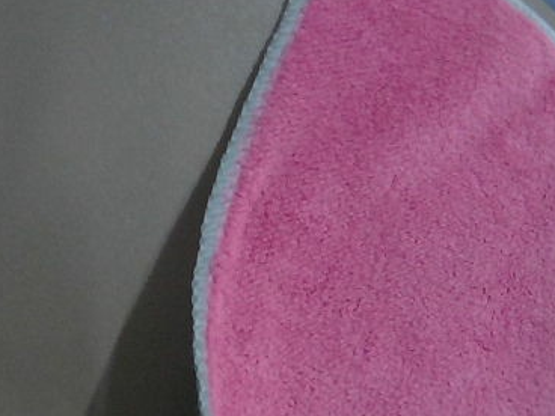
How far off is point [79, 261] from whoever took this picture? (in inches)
About 7.4 in.

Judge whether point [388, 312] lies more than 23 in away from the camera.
Nope.

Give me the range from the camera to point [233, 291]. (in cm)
About 21.0 cm.

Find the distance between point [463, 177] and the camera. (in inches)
About 10.2 in.

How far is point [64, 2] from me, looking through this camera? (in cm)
About 19.0 cm.

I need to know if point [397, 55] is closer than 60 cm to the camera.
Yep.

